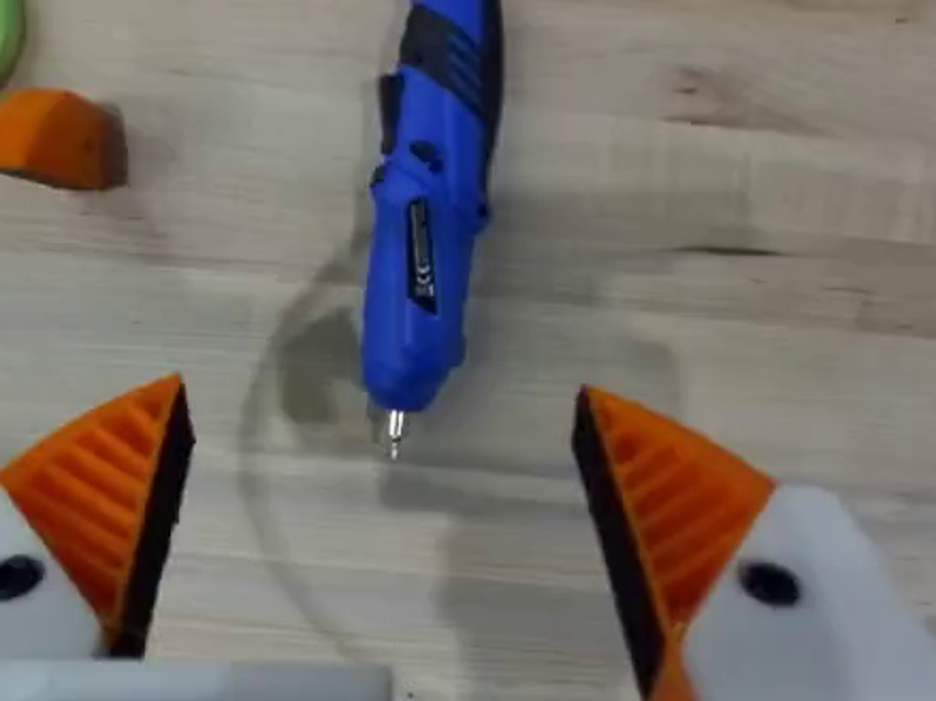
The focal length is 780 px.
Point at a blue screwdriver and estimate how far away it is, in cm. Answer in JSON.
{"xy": [444, 86], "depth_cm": 33.5}
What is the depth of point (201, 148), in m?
0.374
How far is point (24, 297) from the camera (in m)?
0.384
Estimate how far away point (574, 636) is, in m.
0.408
